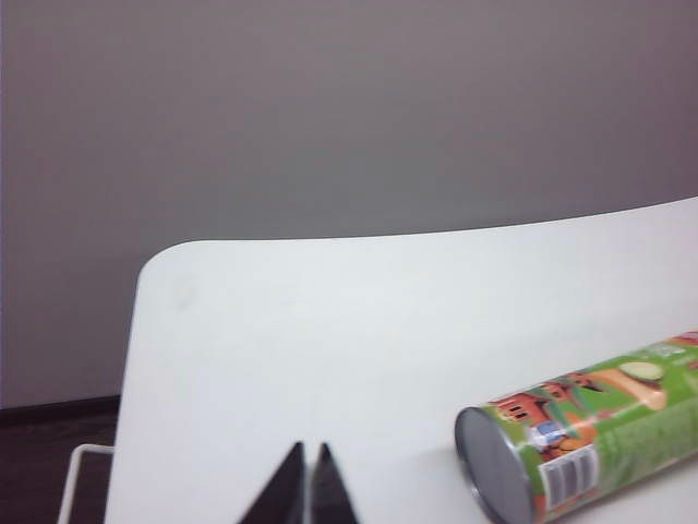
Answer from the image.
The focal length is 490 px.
which is nearer, the spot at pixel [385, 405] or the spot at pixel [646, 278] -> the spot at pixel [385, 405]
1 meter: is the spot at pixel [279, 87] farther than that from the camera? Yes or no? -> no
What depth does the camera see the spot at pixel [13, 166] at? -> about 0.698 meters
camera to the spot at pixel [648, 460] distance pls -> about 0.270 meters
Estimate how far from the lens the spot at pixel [10, 266] is. -> about 0.800 meters
Estimate how far the spot at pixel [13, 166] lies from the spot at pixel [279, 87] in the physical scene. -> about 0.390 meters
